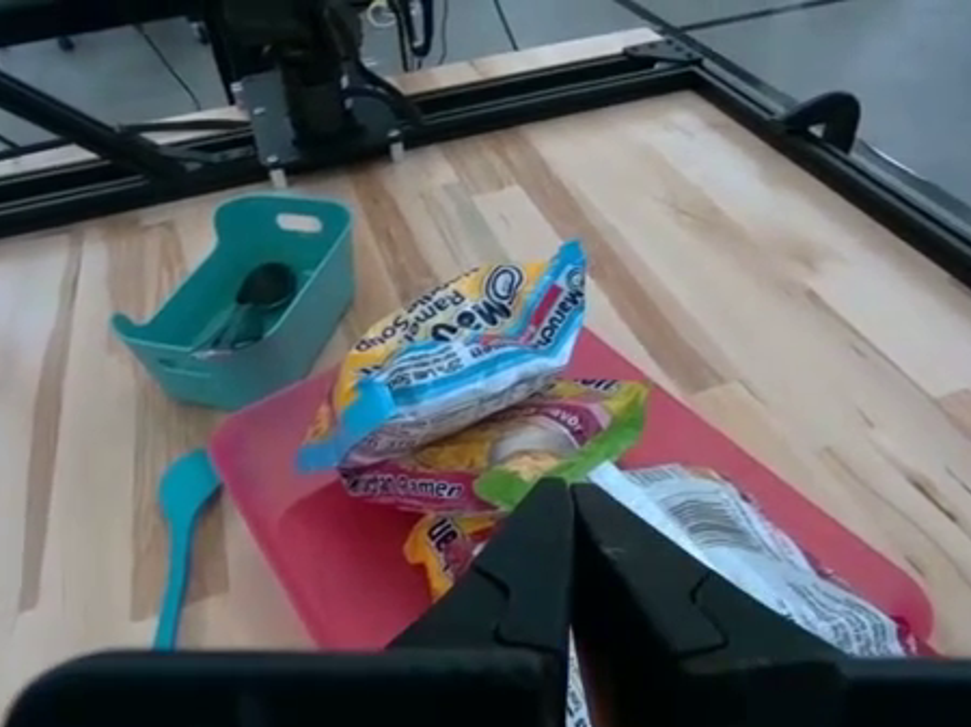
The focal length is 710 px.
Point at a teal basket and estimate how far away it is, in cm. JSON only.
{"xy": [292, 229], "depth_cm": 49.1}
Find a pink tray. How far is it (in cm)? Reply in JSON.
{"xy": [329, 538], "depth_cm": 35.1}
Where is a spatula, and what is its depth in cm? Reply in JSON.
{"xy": [190, 484], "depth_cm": 37.3}
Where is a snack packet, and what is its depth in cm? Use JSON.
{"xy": [454, 357], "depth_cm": 27.8}
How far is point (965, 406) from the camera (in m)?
0.395
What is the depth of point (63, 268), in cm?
54.3
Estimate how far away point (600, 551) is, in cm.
8.0
